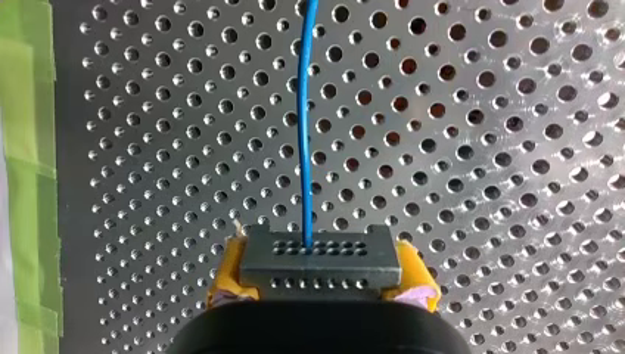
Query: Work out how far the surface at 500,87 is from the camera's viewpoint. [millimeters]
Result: 231
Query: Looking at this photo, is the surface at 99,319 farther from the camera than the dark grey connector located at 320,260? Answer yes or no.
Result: Yes
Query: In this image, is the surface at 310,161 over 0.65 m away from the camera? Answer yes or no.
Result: No
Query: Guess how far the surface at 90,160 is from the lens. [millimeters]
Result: 298
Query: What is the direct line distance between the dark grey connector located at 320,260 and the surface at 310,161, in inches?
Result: 6
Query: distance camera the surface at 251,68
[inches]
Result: 10
